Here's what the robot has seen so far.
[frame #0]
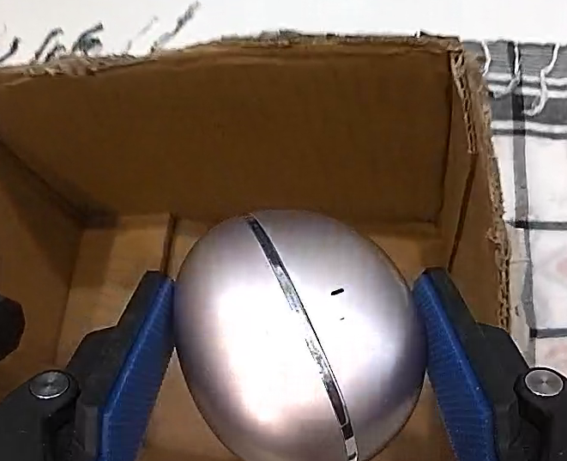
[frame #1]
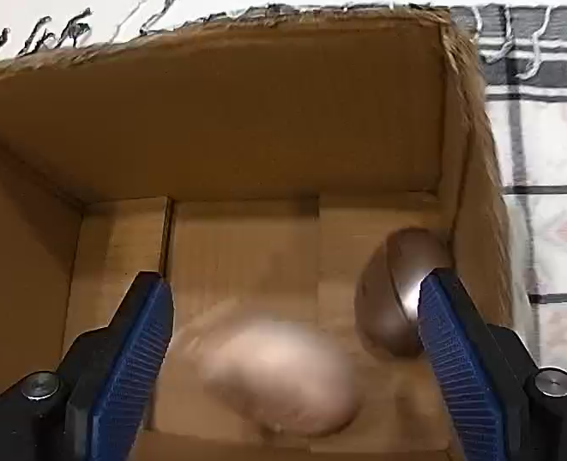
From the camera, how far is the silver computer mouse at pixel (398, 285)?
The depth is 0.220 meters.
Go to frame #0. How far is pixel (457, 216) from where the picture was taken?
About 0.200 meters from the camera.
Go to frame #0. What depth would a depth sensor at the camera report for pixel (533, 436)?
0.070 meters.
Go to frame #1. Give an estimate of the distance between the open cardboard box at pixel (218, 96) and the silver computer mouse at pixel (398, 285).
Just about 0.107 meters.
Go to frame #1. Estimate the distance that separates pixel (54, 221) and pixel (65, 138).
About 0.075 meters apart.
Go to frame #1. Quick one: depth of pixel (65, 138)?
I'd estimate 0.244 meters.
